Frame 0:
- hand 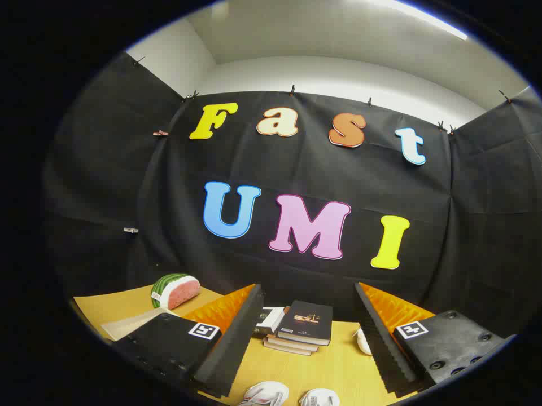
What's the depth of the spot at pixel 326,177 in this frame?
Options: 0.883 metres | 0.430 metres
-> 0.883 metres
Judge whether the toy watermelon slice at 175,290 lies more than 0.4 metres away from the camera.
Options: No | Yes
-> Yes
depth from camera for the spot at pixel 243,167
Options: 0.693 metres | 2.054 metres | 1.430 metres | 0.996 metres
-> 0.996 metres
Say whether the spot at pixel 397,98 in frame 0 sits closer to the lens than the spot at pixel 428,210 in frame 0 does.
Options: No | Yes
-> No
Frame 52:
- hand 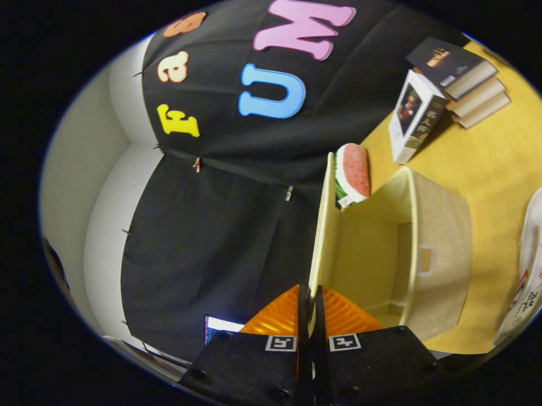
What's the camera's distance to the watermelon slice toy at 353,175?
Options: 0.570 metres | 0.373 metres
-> 0.570 metres
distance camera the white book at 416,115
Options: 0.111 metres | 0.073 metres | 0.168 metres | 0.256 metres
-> 0.256 metres
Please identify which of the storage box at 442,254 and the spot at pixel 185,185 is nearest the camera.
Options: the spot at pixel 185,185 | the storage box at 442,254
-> the storage box at 442,254
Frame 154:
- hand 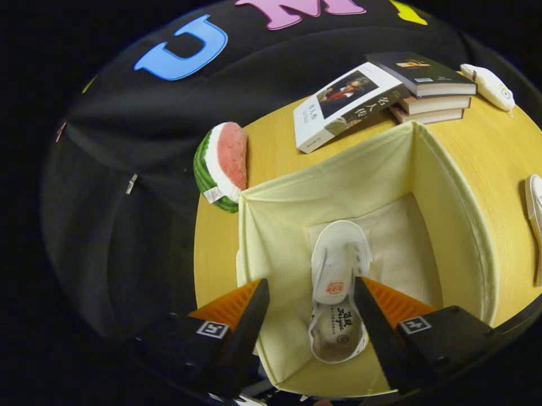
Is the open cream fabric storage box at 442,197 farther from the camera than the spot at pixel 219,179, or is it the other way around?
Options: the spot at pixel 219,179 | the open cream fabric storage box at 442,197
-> the spot at pixel 219,179
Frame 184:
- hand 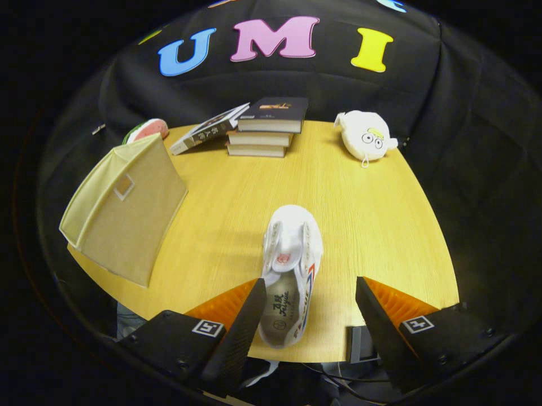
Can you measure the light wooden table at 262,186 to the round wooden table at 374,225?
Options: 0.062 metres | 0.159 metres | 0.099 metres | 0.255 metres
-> 0.255 metres
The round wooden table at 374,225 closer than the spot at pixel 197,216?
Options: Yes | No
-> Yes
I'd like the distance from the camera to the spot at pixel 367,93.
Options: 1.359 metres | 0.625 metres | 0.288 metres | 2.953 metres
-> 0.625 metres
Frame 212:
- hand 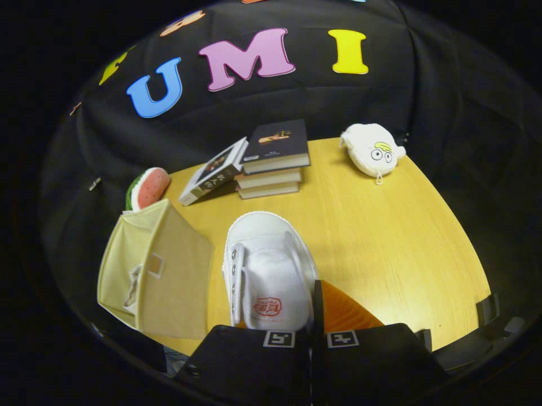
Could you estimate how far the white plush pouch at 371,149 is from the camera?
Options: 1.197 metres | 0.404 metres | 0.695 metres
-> 0.404 metres
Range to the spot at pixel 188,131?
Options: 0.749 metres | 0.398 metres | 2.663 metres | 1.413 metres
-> 0.749 metres
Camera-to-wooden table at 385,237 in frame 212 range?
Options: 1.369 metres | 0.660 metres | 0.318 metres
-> 0.318 metres
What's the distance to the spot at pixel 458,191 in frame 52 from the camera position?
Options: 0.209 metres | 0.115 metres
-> 0.209 metres
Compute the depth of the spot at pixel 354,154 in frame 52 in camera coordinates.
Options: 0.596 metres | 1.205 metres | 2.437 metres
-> 0.596 metres
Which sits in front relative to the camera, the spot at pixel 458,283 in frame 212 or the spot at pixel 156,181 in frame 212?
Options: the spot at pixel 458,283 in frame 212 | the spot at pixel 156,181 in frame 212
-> the spot at pixel 458,283 in frame 212
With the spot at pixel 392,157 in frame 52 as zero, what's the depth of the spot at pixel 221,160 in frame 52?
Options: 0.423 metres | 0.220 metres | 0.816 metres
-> 0.816 metres
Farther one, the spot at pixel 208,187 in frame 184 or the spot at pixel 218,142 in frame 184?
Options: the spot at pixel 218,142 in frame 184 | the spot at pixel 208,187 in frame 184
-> the spot at pixel 218,142 in frame 184
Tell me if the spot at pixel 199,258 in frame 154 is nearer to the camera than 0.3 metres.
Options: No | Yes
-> No
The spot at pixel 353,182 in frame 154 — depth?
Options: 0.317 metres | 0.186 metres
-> 0.186 metres
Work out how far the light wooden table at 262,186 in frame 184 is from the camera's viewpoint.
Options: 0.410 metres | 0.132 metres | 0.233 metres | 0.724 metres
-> 0.410 metres
